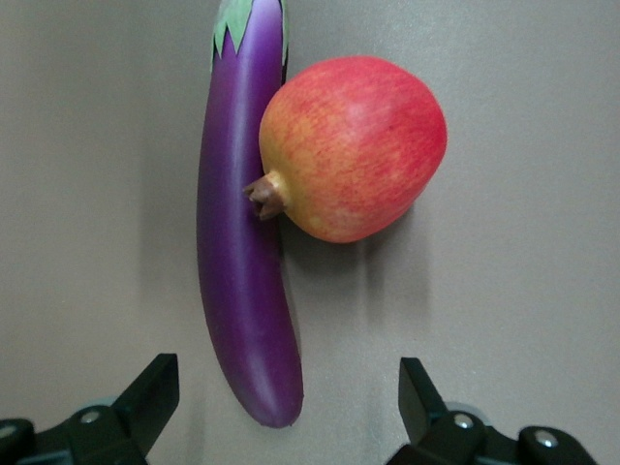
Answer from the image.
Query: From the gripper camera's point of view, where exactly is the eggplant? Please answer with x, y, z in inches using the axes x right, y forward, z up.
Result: [-1.3, 6.6, -0.6]
